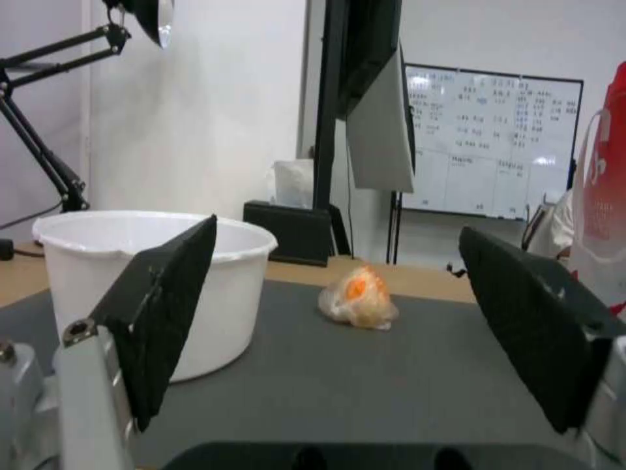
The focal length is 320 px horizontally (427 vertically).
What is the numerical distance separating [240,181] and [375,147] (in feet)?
4.185

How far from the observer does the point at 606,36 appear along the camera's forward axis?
2.773 metres

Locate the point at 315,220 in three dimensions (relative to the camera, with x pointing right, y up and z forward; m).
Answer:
(0.007, 0.025, 0.728)

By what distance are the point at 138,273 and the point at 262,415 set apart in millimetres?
195

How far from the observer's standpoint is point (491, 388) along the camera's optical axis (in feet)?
1.094

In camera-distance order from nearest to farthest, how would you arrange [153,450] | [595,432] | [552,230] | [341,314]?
1. [595,432]
2. [153,450]
3. [341,314]
4. [552,230]

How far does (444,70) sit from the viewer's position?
2.702 meters

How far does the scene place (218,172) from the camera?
837 millimetres

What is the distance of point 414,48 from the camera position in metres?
2.789

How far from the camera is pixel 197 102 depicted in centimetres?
82.2

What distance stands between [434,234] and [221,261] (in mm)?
3009

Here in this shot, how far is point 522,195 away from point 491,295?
331.3cm

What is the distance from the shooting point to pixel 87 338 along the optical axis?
0.240ft

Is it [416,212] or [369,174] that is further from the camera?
[416,212]

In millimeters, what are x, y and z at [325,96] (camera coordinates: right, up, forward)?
(40, 313, 949)

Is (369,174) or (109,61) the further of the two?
(369,174)

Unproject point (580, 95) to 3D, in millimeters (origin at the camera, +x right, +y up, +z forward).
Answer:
(2359, 920, 2749)

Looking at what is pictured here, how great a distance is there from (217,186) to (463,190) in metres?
2.561

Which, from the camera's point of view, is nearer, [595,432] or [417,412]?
[595,432]

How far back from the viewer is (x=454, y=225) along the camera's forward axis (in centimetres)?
299.3

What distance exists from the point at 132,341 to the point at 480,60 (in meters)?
3.344

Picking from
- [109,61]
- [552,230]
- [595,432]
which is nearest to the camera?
[595,432]

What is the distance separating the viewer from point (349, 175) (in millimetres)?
2827
